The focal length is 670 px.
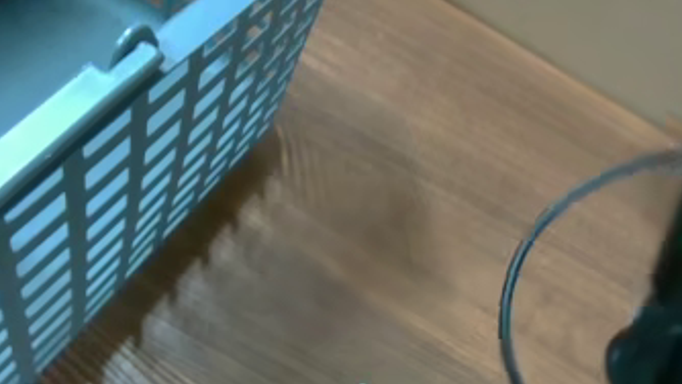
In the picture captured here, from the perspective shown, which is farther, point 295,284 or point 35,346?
point 295,284

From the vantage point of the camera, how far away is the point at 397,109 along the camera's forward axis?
24.84 inches

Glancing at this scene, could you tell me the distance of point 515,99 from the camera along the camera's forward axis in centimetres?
68.2

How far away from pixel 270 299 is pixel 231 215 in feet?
0.249

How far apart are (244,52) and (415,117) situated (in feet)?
1.037

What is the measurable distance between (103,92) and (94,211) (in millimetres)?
99

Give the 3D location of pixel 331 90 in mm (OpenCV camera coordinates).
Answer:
(-7, -95, 625)

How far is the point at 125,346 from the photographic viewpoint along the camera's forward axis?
450 millimetres

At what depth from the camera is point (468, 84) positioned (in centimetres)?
67.7

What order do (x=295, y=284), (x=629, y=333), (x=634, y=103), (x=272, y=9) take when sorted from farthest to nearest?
(x=634, y=103) > (x=295, y=284) > (x=272, y=9) > (x=629, y=333)

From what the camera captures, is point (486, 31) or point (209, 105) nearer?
point (209, 105)

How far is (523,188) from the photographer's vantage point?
0.613 metres

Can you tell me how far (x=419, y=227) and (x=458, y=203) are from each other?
0.162 feet

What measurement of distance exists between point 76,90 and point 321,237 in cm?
33.5

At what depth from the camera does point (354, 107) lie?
0.619 m

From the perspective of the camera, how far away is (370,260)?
1.739ft

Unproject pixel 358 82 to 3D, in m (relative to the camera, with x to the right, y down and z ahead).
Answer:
(0.018, -0.105, 0.641)

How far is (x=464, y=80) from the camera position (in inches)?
26.78

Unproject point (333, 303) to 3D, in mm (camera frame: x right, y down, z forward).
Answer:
(-4, 83, 501)

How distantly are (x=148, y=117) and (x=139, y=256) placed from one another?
159 mm

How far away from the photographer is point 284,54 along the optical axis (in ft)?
1.388

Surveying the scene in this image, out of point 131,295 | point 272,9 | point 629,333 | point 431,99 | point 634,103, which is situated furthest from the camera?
point 634,103

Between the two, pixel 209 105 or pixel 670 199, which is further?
pixel 670 199
